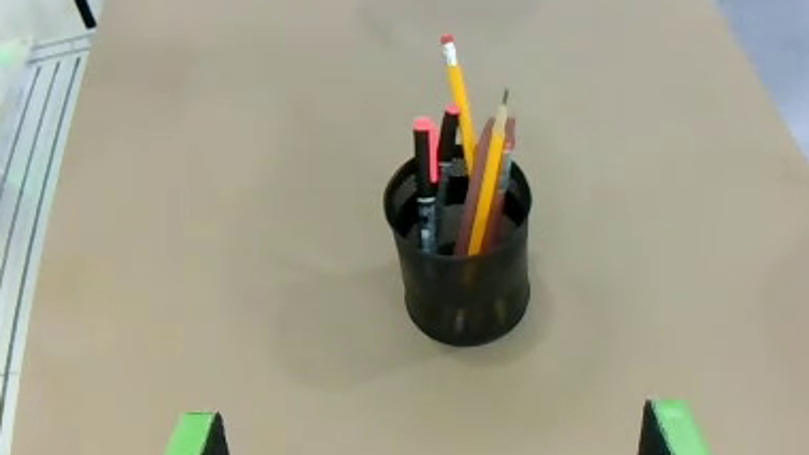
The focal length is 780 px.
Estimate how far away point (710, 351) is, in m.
0.458
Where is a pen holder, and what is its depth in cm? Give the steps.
Position in the image: (467, 302)
Opposite edges: (454, 345), (458, 177)
Apparent span = √((458 − 454)² + (345 − 177)²) = 168 px
Real span ≈ 10.4 cm
Depth = focal length × real span / apparent span = 780 × 10.4 / 168 = 48.3 cm
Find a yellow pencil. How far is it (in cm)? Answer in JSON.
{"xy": [499, 124], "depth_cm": 42.5}
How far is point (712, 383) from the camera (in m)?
0.444
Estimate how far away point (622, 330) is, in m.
0.475
